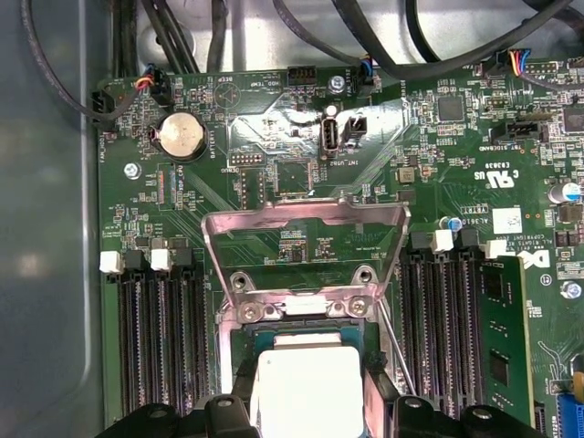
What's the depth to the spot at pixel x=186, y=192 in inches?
6.5 inches.
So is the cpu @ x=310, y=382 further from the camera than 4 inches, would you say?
Yes.
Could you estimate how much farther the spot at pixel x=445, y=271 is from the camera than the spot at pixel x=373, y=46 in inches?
1.0 inches.
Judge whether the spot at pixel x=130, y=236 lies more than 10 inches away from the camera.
No.
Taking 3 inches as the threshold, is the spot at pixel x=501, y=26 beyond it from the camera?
Yes.
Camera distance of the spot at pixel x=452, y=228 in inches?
6.1 inches.
